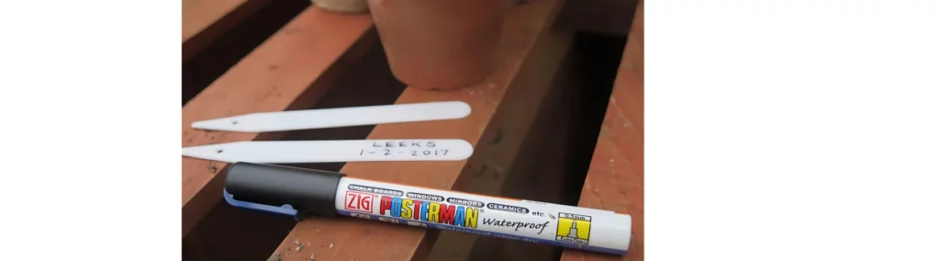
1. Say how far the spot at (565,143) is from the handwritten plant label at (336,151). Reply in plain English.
The distance of the spot at (565,143) from the handwritten plant label at (336,151) is about 18 centimeters.
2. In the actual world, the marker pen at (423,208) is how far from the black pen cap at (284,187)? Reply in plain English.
The marker pen at (423,208) and the black pen cap at (284,187) sit about 5 centimeters from each other.
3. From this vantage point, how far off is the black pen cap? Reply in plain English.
The black pen cap is at a depth of 28 centimeters.
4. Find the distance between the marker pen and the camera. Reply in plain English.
In camera coordinates, the marker pen has a depth of 27 centimeters.
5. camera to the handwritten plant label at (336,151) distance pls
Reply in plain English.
The camera depth at the handwritten plant label at (336,151) is 31 centimeters.
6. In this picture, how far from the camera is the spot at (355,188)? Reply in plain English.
The spot at (355,188) sits 28 centimeters from the camera.
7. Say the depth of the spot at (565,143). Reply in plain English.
From the viewpoint of this photo, the spot at (565,143) is 46 centimeters away.
